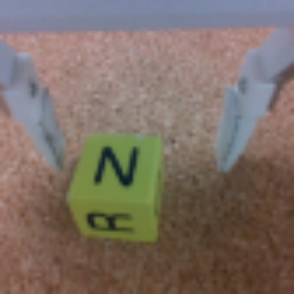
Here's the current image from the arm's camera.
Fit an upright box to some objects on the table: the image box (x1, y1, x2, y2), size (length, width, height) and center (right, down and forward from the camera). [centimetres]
yellow-green letter cube: [66, 133, 164, 242]; [3.5, 3.4, 3.5]; [-1.1, 1.9, 16.4] cm

